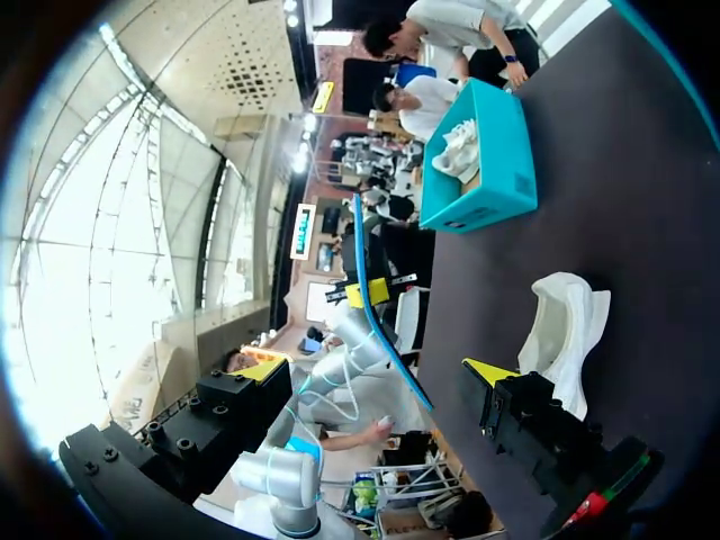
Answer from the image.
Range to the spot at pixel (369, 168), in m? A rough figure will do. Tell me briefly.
The spot at pixel (369, 168) appears at a camera distance of 4.65 m.
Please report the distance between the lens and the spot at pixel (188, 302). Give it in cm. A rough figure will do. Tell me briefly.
From where the picture was taken, the spot at pixel (188, 302) is about 427 cm away.
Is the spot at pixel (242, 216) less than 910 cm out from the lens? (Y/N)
Y.
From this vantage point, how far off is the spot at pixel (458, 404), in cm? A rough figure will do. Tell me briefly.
Seen from the camera, the spot at pixel (458, 404) lies at a depth of 58 cm.
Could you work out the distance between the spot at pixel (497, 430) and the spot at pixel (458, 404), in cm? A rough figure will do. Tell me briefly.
The spot at pixel (497, 430) and the spot at pixel (458, 404) are 63 cm apart.
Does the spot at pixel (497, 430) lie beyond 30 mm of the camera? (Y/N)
Y.
